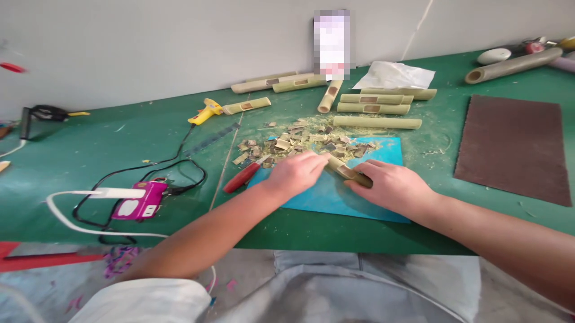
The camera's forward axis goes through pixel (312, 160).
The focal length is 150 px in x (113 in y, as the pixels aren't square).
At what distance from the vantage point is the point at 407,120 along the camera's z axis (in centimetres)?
29.4

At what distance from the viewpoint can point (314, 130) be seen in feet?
1.157

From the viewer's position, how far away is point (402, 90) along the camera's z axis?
333 millimetres

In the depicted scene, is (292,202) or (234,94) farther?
(234,94)

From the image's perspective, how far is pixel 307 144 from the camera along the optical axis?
332mm

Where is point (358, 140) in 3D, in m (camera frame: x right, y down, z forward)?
(0.099, -0.059, 0.317)

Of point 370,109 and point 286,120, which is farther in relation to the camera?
point 286,120

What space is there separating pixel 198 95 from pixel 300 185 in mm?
613

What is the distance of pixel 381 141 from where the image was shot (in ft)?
1.003

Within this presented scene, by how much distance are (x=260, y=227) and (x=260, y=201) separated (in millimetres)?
84

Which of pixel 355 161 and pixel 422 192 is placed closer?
pixel 422 192

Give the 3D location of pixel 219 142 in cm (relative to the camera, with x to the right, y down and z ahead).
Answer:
(-25.0, -6.5, 39.2)

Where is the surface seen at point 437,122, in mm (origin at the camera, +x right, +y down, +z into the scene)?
(266, -108, 313)

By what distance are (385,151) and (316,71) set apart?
336 millimetres

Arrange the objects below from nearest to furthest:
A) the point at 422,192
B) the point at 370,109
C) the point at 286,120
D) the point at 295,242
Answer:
the point at 422,192 < the point at 295,242 < the point at 370,109 < the point at 286,120

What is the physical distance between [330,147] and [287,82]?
0.313 metres

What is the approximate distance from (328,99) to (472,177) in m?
0.359

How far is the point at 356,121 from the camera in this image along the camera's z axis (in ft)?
1.053

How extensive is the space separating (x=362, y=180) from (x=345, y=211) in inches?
3.02

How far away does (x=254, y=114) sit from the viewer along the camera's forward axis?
0.423m

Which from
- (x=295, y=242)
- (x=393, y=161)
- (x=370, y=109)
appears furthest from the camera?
(x=370, y=109)

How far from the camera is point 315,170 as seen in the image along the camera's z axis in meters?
0.244

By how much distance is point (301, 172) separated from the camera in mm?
221
